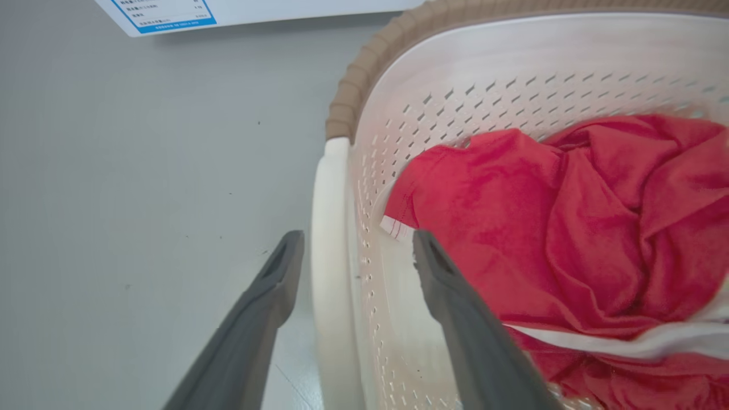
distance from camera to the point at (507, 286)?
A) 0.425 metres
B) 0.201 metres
B
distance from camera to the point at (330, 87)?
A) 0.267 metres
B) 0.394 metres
A
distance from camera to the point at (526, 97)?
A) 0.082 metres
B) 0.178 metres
B
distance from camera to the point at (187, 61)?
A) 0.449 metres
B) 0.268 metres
B
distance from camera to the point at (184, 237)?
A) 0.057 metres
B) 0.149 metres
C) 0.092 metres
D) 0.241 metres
D
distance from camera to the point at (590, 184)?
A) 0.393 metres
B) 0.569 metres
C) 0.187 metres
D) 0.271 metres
C
